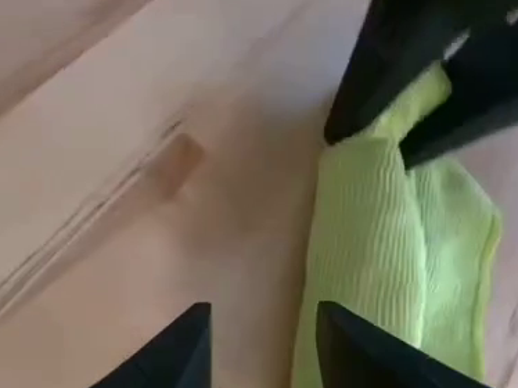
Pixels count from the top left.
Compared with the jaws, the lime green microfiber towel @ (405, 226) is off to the right.
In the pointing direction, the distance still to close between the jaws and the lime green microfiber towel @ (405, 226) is 5 cm.
